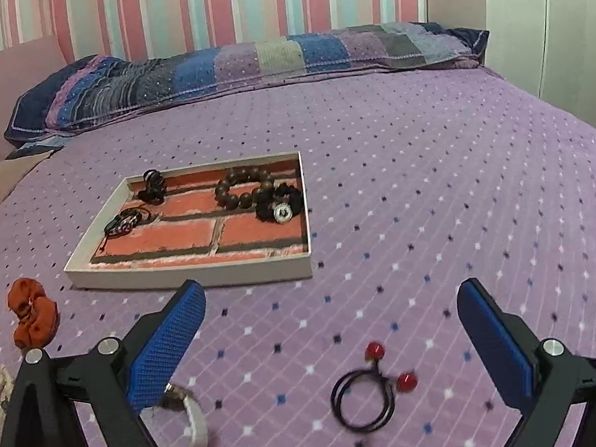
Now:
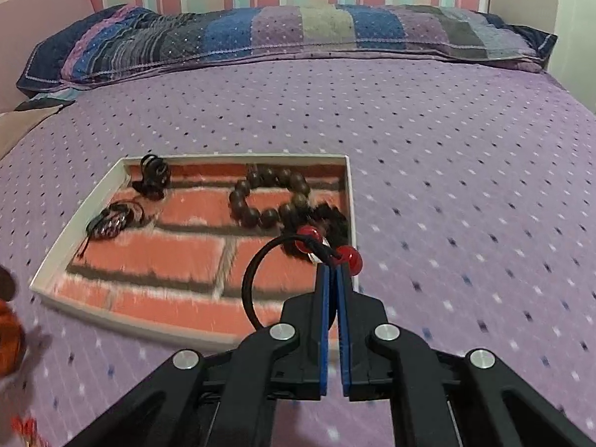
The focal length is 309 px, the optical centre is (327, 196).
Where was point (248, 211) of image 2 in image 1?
[229, 197]
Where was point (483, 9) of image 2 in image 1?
[422, 19]
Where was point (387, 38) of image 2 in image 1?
[332, 60]
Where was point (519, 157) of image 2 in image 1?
[445, 135]
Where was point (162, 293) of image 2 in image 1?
[173, 258]
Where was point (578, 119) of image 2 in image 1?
[510, 99]
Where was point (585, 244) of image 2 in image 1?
[504, 187]
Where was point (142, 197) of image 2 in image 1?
[146, 204]
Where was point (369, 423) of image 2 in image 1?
[328, 313]
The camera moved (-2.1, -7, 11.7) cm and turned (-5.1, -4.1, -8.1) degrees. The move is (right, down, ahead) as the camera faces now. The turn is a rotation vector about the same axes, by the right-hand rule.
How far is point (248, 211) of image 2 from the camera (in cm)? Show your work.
Same point in image 1: (229, 197)
Lens distortion: small
Without the rotation = (229, 197) rotated by (5.1, 4.1, 8.1) degrees = (255, 158)
Disparity in y = 158 - 211 = -53 px
Pixels from centre = 158 - 196 = -38 px
Depth = (focal length × move down - pixels from centre × move ahead) / disparity = (309 × (-7) - (-38) × 11.7) / (-53) = (-2163 - (-444.6)) / (-53) = -1718.4 / (-53) = 32.4 cm
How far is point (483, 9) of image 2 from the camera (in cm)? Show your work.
Same point in image 1: (422, 19)
Lens distortion: too large to triangulate
Estimated depth ≈ 131.7 cm
